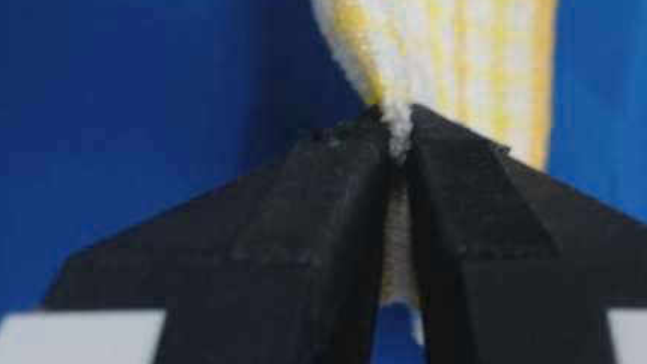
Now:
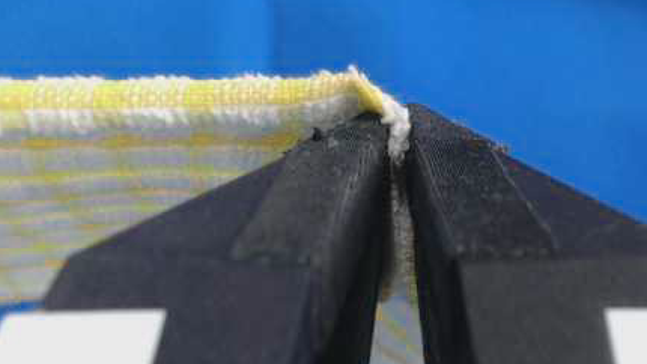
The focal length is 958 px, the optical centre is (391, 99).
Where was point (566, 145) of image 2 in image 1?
out of view
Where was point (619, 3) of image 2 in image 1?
out of view
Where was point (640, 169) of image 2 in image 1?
out of view
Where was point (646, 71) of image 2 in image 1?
out of view
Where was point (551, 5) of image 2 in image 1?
out of view
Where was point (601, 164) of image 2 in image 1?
out of view
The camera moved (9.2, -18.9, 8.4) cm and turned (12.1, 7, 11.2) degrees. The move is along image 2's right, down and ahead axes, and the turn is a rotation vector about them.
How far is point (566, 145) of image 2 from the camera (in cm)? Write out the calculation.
Match in image 1: out of view, so can't triangulate
Depth by eye ≈ 35.0 cm
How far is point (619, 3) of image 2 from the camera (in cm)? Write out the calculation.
Match in image 1: out of view, so can't triangulate
Depth by eye ≈ 38.2 cm
